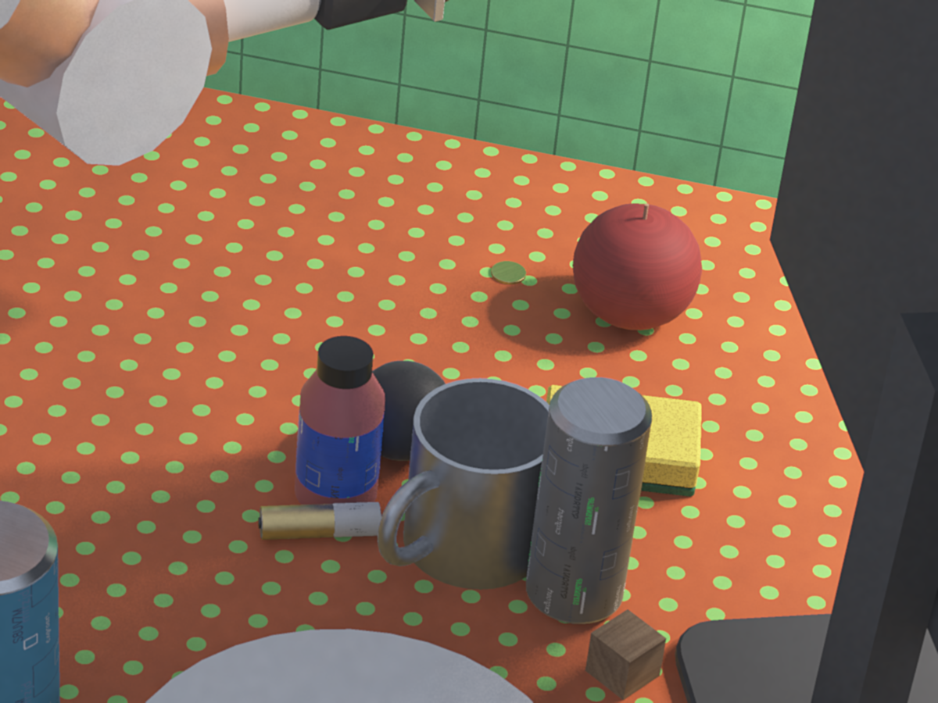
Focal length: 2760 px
**Question:** How wide is the bottle, for grasping purposes?
**Answer:** approx. 0.05 m

**Question:** Give your best guess for how wide the mug is.
**Answer:** approx. 0.07 m

**Question:** Okay, and how long is the mug?
**Answer:** approx. 0.11 m

**Question:** How long is the bottle at its longest point?
**Answer:** approx. 0.10 m

**Question:** From the battery at pixel (319, 520), how far is the block at pixel (625, 654)?
**Answer:** approx. 0.19 m

